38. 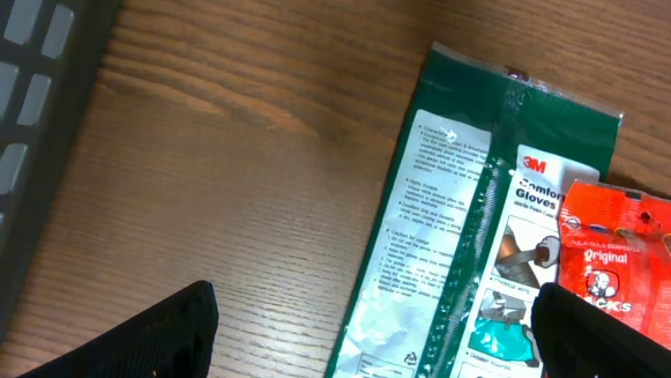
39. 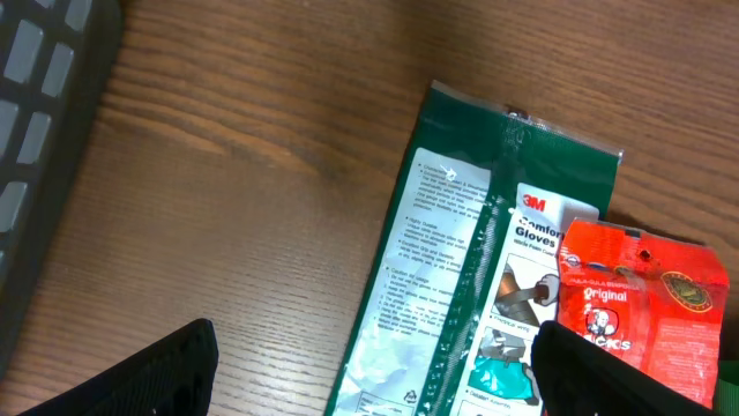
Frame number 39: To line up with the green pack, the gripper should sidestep right.
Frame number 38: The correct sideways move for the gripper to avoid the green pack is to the left.
